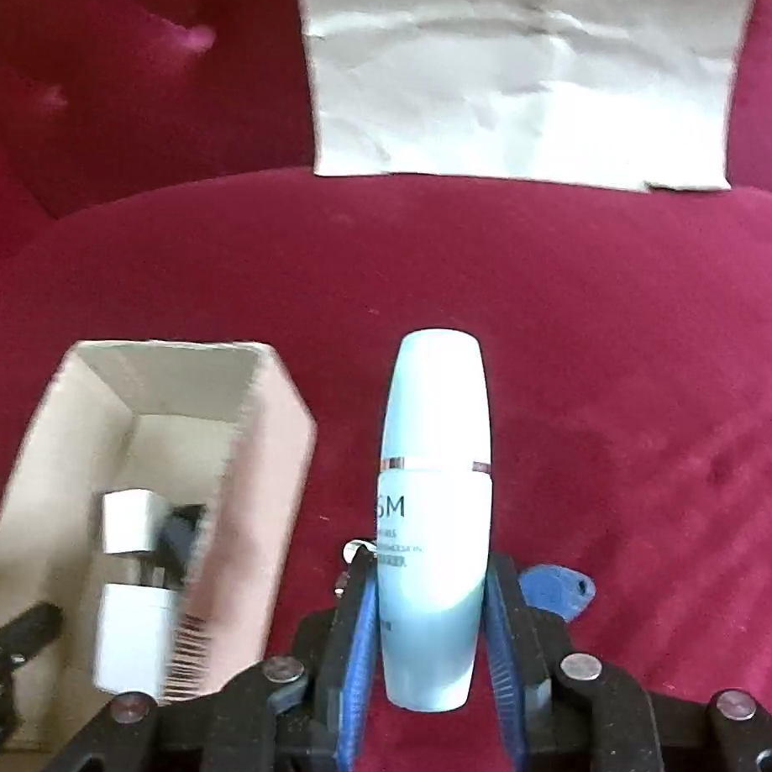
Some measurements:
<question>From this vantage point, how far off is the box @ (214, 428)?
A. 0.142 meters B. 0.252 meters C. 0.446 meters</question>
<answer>B</answer>
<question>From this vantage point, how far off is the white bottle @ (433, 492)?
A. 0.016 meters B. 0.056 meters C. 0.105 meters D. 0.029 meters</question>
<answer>C</answer>
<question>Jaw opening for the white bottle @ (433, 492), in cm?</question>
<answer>2.4 centimeters</answer>
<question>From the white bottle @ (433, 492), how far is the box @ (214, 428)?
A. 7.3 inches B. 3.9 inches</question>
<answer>A</answer>
